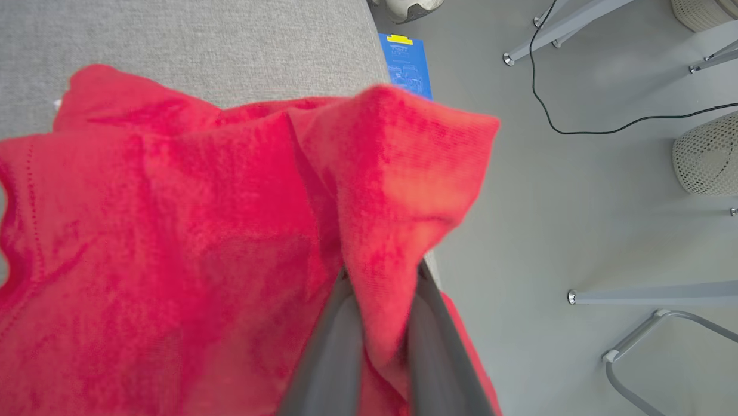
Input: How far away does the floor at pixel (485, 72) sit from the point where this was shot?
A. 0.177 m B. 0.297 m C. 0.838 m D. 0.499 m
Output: C
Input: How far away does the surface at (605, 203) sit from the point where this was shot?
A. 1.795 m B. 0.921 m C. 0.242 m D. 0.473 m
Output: B
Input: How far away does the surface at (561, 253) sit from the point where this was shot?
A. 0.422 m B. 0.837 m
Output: B
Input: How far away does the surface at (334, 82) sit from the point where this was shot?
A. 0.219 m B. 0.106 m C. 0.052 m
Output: A
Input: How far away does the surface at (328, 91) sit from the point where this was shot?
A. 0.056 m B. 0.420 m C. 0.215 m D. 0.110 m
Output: C
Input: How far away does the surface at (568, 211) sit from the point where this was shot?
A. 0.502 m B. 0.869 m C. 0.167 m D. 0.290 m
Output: B
